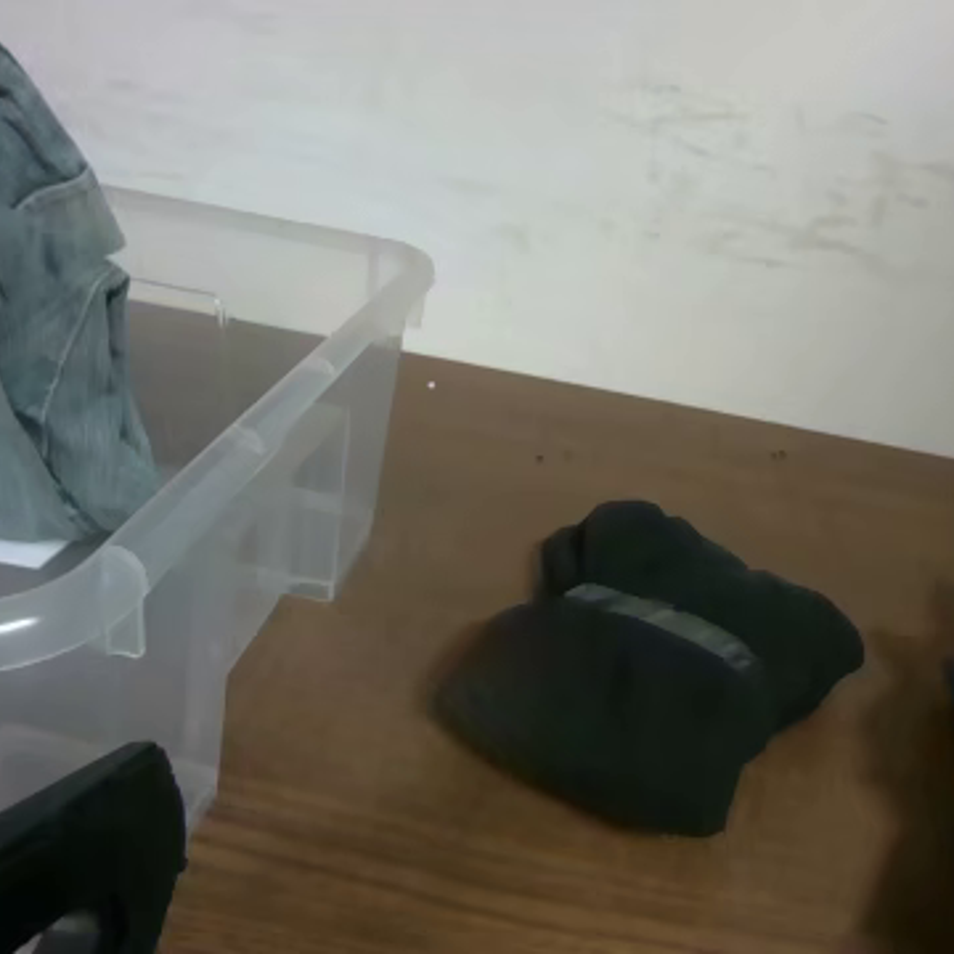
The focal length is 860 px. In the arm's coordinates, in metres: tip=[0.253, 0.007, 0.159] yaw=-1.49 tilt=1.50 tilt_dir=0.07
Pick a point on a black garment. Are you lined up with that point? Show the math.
Black garment: at (624, 698)
Spot straight below the gripper: below the image
Error right in the image ≈ 0.034 m
Error up in the image ≈ 0.157 m
Image right, in the arm's axes = (cos(yaw), sin(yaw)) = (cos(-1.49), sin(-1.49)) = (0.081, -0.997)
Image up, in the arm's axes = (-sin(yaw), cos(yaw)) = (0.997, 0.081)
Move = error right × image right + error up × image up = 0.034 × (0.081, -0.997) + 0.157 × (0.997, 0.081) = (0.159, -0.021) m
Goal = tip + move = (0.253, 0.007) + (0.159, -0.021) = (0.412, -0.014) m
Length of the move = √(0.159² + (-0.021)²) = 0.160 m
Lined up (within 0.02 m)? 0.160 ≥ 0.02, so no
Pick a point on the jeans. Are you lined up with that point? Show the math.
Jeans: at (3, 356)
Spot straight below the gripper: below the image
Error right in the image ≈ -0.212 m
Error up in the image ≈ 0.233 m
Image right, in the arm's axes = (cos(yaw), sin(yaw)) = (cos(-1.49), sin(-1.49)) = (0.081, -0.997)
Image up, in the arm's axes = (-sin(yaw), cos(yaw)) = (0.997, 0.081)
Move = error right × image right + error up × image up = -0.212 × (0.081, -0.997) + 0.233 × (0.997, 0.081) = (0.215, 0.230) m
Goal = tip + move = (0.253, 0.007) + (0.215, 0.230) = (0.468, 0.237) m
Length of the move = √(0.215² + 0.230²) = 0.315 m
Lined up (within 0.02 m)? 0.315 ≥ 0.02, so no
